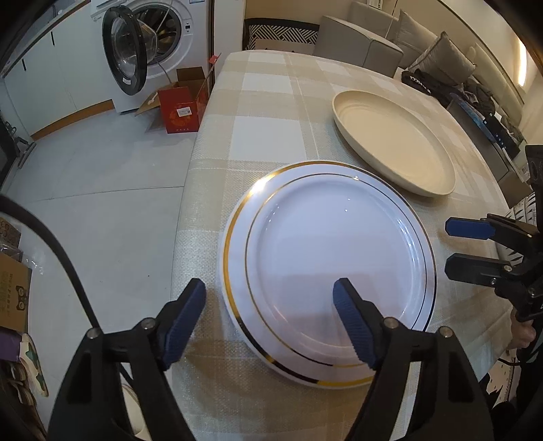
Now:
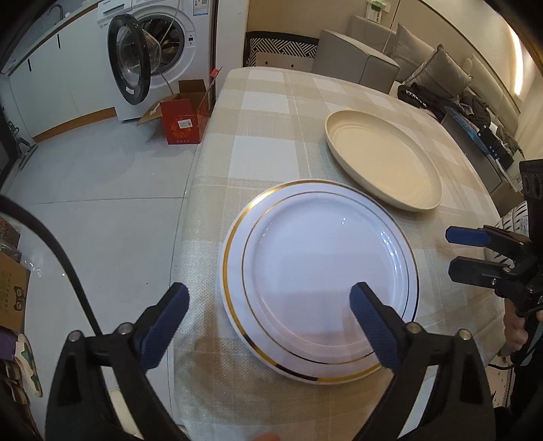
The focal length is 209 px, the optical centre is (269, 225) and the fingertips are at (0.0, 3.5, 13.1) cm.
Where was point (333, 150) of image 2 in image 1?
[342, 130]
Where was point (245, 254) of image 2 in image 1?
[248, 242]
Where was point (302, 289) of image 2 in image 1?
[310, 280]
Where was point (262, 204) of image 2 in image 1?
[266, 188]
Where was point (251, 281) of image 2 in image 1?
[256, 273]
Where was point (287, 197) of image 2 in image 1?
[293, 180]
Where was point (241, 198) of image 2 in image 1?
[243, 181]
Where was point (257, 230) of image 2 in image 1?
[262, 216]
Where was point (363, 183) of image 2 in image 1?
[376, 164]
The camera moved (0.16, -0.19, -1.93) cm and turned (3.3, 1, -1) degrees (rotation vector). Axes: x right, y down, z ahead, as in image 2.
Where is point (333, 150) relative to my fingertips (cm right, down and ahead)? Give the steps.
Match in image 1: (342, 130)
Lens distortion: too large to triangulate
Depth by eye ~ 22.1 cm
Right of the camera ~ 7.3 cm
Down from the camera ~ -8.6 cm
From the fingertips = (right, down, depth) - fingertips = (7.3, -8.6, 22.1) - (0.0, 3.5, 13.1) = (7.3, -12.1, 9.0) cm
Would the fingertips close on that exact spot? no
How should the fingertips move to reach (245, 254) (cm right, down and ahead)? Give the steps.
Match in image 1: (248, 242)
Lens distortion: small
Without the rotation = (248, 242) rotated by (-3.3, -1, 1) degrees = (244, 254)
Disparity in x = 244 - 245 = -1 px, too small to triangulate
Depth by eye ~ 16.0 cm
Right of the camera = (x - centre x) * depth / focal length = (245 - 269) * 16.0 / 209 = -1.8 cm
Down from the camera = (y - centre y) * depth / focal length = (254 - 225) * 16.0 / 209 = 2.2 cm
From the fingertips = (right, down, depth) - fingertips = (-1.8, 2.2, 16.0) - (0.0, 3.5, 13.1) = (-1.8, -1.3, 2.9) cm
Would the fingertips close on that exact spot? no
